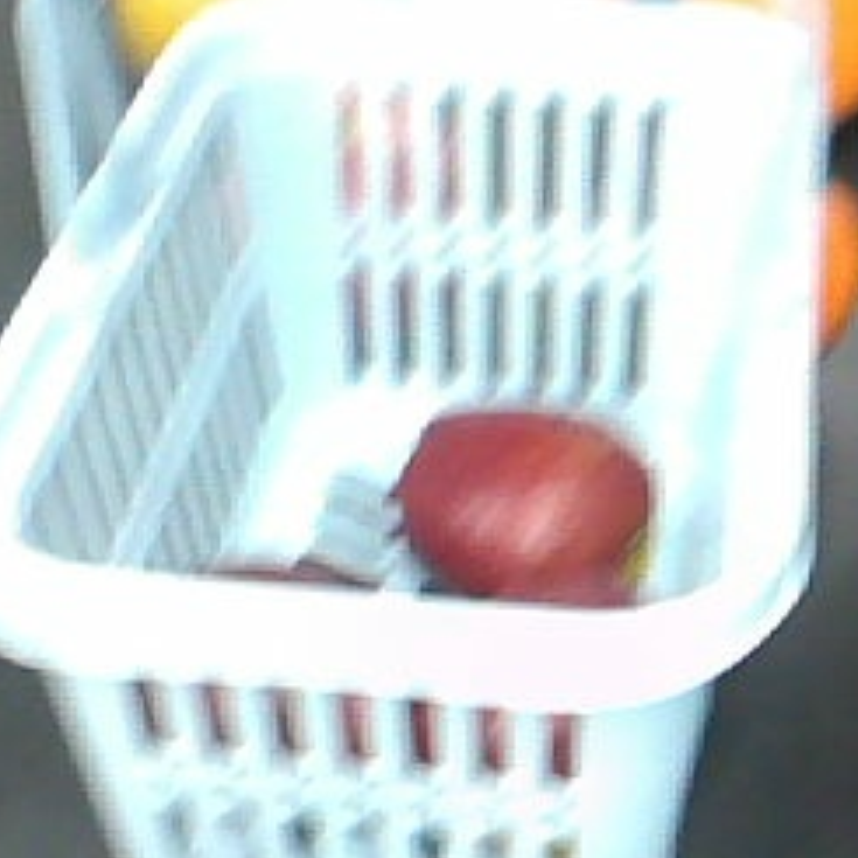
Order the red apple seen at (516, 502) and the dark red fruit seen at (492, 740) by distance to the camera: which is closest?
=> dark red fruit
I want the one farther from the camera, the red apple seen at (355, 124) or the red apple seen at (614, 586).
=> red apple seen at (355, 124)
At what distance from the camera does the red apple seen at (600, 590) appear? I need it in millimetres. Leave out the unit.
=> 488
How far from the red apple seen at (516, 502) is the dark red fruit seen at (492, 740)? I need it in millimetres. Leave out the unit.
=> 118
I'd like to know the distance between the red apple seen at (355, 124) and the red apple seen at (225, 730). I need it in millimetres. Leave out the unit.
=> 235
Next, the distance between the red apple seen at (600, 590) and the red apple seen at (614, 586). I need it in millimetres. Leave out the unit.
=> 4
